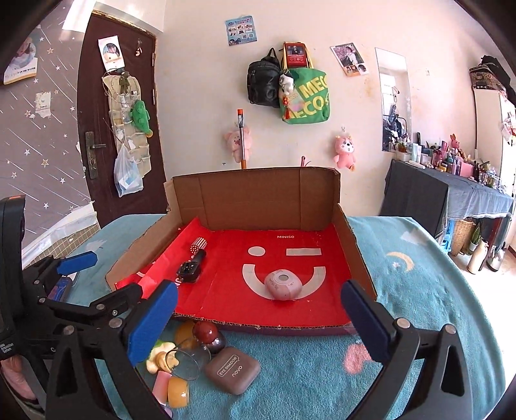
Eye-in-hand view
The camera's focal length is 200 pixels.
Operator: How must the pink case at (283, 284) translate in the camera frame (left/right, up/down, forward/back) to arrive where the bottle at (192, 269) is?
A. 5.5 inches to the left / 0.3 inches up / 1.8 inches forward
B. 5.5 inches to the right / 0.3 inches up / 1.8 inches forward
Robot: A
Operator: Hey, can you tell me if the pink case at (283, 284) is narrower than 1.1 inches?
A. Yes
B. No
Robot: B
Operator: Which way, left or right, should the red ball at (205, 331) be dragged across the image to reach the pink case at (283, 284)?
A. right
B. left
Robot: A
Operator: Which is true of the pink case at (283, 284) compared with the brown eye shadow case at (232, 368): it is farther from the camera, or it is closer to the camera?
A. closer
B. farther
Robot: B
